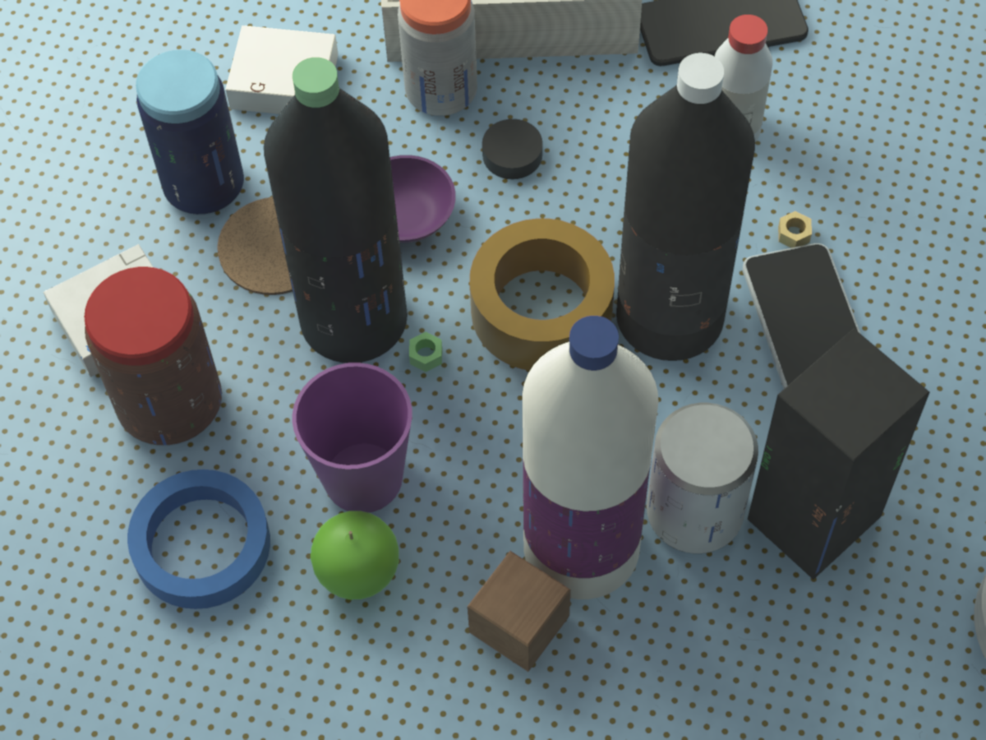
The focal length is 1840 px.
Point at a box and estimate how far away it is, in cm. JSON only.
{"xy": [835, 451], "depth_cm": 121.8}
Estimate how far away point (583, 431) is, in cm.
116.1
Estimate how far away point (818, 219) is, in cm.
153.7
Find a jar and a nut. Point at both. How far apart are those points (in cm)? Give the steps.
Jar: at (190, 131), depth: about 144.6 cm
Nut: at (426, 343), depth: about 147.7 cm
Gap in the image plane: about 24.7 cm
Depth gap = 147.7 - 144.6 = 3.1 cm
Total distance = sqrt(gap in the image plane^2 + depth gap^2) = sqrt(24.7^2 + 3.1^2) = 24.9 cm
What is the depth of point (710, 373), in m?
1.467
